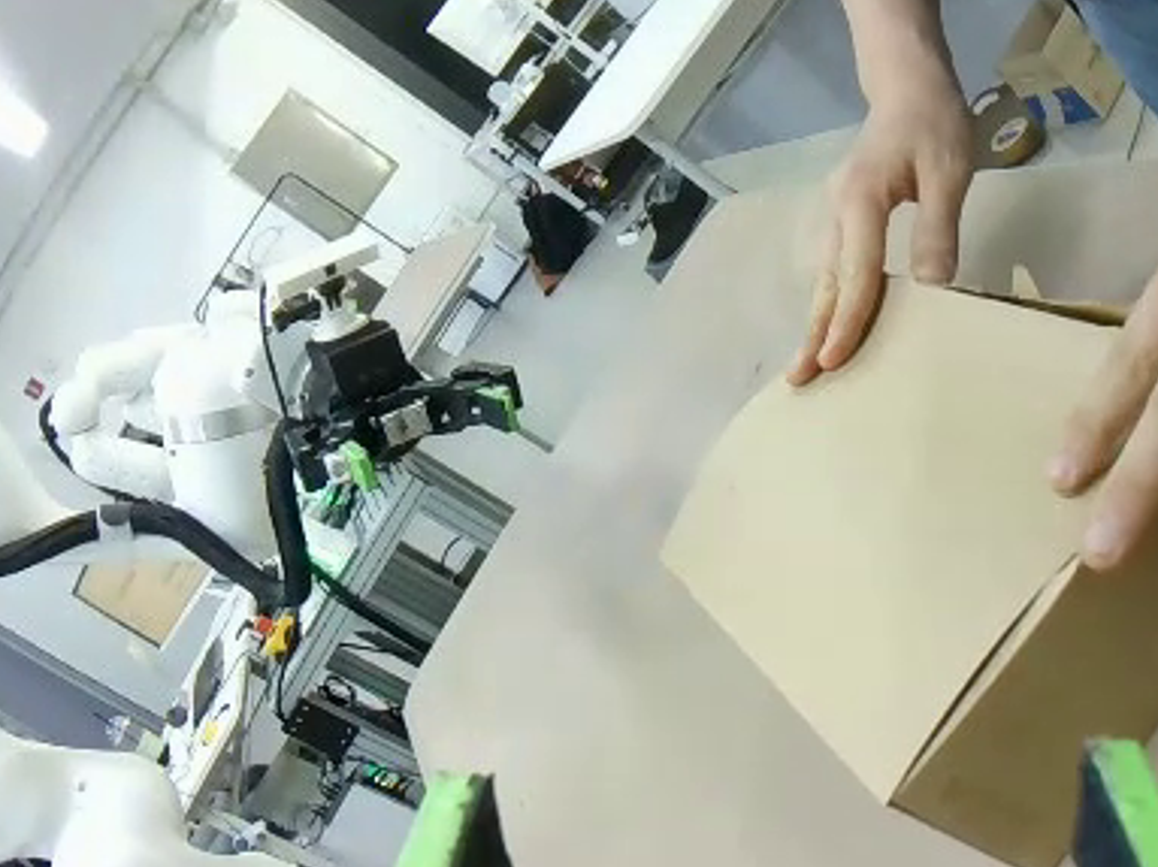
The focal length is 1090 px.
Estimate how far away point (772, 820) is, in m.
0.505
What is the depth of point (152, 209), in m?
5.090
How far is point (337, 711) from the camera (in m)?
2.045
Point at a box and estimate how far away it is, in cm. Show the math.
Pixel: (875, 536)
Edges: (827, 737), (1112, 340)
Apparent size = sqrt((1112 - 827)^2 + (737 - 340)^2) = 489 px
Physical size: about 17.1 cm
Depth = focal length * physical size / apparent size = 1090 * 17.1 / 489 = 38.1 cm
